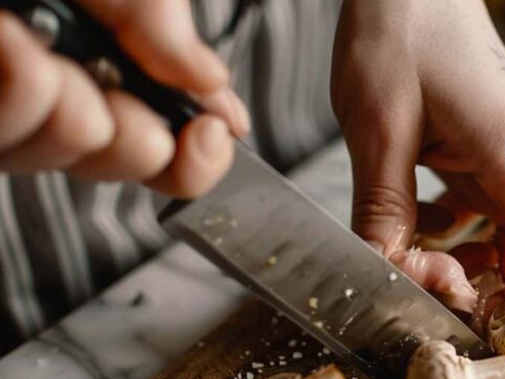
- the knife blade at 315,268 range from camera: 483 mm
